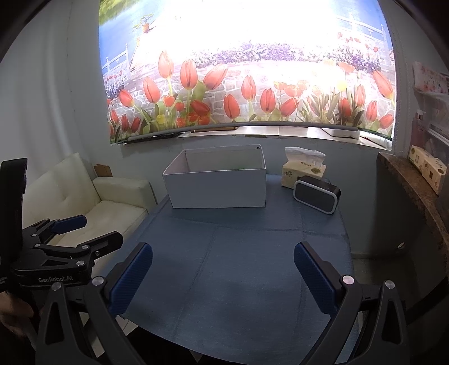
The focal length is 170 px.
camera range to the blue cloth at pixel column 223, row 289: 295 millimeters.
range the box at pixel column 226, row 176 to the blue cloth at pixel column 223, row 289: 271 millimeters.
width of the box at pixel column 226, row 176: 278 millimeters.
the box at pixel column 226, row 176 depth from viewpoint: 443 millimeters.
